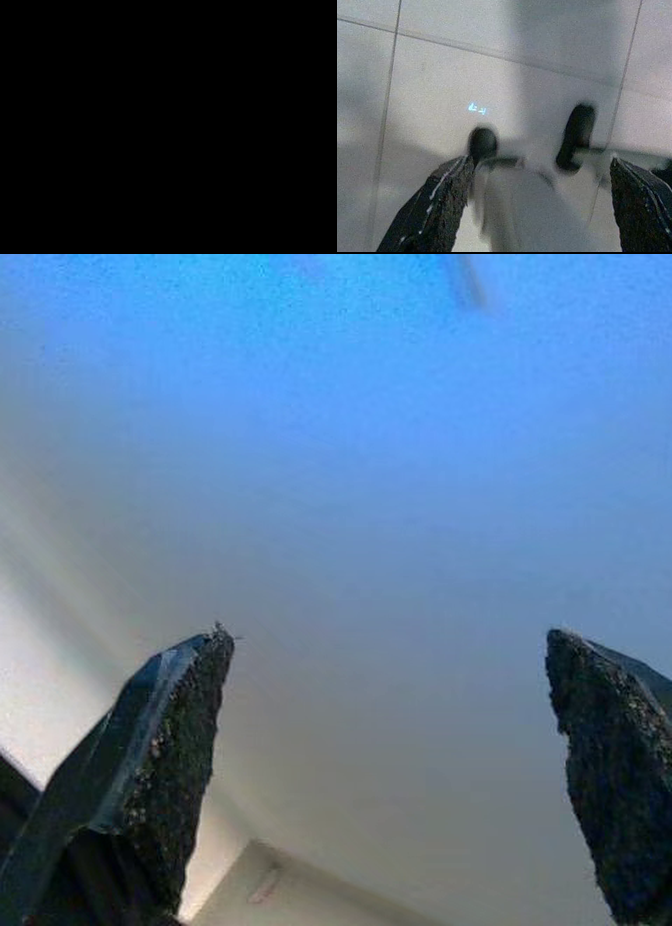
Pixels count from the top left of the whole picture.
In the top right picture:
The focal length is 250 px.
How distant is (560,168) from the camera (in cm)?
64.3

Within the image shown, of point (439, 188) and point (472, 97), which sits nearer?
point (439, 188)

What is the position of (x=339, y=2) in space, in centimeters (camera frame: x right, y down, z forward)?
(-33.5, -25.1, 50.5)

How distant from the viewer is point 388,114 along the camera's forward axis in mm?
557

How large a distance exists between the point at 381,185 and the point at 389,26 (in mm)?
356

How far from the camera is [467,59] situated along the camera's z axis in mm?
575

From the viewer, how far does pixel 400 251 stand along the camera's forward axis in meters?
0.066

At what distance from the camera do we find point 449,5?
1.815 feet

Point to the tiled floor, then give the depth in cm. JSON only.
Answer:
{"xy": [428, 69], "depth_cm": 56.0}

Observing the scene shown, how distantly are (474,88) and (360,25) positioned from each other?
0.273 meters

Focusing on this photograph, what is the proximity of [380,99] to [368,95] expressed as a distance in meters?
0.025

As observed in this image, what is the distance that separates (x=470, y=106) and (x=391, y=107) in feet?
0.578

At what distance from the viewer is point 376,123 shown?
1.822 feet

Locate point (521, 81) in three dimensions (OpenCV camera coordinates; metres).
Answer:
(0.042, -0.110, 0.612)

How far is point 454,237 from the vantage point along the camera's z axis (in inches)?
3.98

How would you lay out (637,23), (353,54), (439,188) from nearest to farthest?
1. (439,188)
2. (353,54)
3. (637,23)

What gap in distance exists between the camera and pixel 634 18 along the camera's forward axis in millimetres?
669

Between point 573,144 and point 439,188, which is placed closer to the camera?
point 439,188
